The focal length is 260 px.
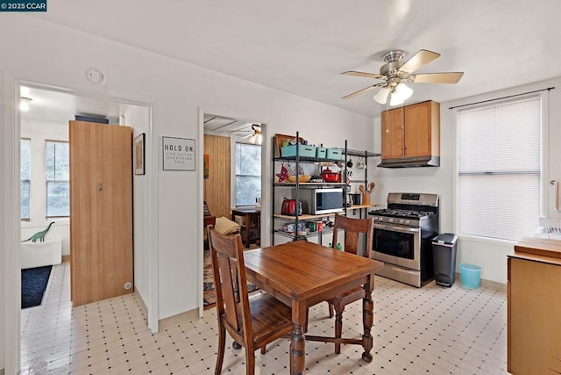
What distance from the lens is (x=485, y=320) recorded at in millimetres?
2609

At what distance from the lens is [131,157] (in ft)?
10.7

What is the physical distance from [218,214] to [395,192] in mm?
3696

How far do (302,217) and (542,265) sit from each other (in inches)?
80.4

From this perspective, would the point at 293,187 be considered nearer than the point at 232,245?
No

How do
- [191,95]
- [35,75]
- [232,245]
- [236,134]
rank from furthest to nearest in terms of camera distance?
[236,134] > [191,95] > [35,75] > [232,245]

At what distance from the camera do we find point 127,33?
2.08 m

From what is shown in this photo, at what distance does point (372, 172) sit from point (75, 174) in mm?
4351

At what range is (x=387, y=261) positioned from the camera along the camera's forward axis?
373cm

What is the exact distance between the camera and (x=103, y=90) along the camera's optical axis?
7.02 feet

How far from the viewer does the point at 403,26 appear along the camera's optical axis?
1.92 m

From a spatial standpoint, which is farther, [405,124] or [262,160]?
[405,124]

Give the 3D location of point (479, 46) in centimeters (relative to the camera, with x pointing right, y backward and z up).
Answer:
(172, -222, 121)

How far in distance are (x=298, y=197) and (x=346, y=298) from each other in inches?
53.3

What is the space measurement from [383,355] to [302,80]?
280cm

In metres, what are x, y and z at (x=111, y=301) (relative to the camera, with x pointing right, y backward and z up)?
(-1.96, -3.00, -1.32)

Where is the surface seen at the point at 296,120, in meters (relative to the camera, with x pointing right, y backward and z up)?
(0.22, -3.54, 0.91)

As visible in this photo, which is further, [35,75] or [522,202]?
[522,202]

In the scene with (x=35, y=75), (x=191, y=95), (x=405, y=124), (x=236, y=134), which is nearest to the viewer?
(x=35, y=75)

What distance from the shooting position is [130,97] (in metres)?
2.26

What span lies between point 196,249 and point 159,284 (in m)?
0.45

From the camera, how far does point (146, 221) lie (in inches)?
99.6

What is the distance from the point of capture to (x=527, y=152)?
3141 millimetres
